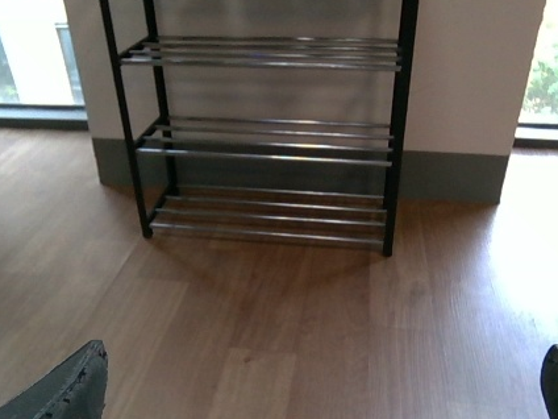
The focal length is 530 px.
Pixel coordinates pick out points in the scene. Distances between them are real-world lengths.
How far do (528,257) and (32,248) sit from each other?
40.01 inches

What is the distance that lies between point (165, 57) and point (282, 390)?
0.663 m

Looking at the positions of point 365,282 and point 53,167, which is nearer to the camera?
point 365,282

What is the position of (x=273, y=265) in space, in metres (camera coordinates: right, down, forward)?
(-0.012, 0.111, 1.032)

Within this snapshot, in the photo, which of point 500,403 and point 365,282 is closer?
point 500,403

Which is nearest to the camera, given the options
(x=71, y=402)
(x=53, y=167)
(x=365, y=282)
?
(x=71, y=402)

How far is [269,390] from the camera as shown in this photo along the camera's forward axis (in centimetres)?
76.8

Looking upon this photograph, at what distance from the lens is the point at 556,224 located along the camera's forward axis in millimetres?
1128

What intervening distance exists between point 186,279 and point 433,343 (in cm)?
46.6

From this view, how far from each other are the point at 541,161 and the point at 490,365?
79.1 centimetres

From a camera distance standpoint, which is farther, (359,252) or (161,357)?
(359,252)

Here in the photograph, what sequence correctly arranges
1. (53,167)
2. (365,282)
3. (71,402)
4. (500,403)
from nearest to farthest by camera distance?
(71,402) < (500,403) < (365,282) < (53,167)

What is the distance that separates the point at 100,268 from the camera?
1034 millimetres

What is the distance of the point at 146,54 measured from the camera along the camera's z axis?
103.8 centimetres

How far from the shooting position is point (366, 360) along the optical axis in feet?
2.670

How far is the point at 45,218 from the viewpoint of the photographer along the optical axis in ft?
3.929

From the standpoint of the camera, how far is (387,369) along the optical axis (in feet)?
2.613

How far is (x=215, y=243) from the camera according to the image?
1.104 metres

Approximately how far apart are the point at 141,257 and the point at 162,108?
34.9cm

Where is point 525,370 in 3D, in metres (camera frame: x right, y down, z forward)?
(0.379, 0.248, 0.786)

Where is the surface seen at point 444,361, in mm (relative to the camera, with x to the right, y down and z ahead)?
(259, 239, 807)

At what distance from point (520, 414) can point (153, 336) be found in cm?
57.8

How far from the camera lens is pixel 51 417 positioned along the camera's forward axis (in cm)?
7.6
